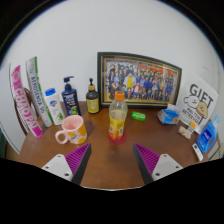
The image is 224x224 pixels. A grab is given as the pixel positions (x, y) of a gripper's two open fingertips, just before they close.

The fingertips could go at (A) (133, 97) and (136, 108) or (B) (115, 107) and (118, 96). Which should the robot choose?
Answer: B

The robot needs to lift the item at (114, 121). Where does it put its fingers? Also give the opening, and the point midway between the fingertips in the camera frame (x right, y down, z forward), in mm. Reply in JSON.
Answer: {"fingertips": [[109, 101], [129, 103]], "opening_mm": 63, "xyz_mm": [21, -28, 269]}

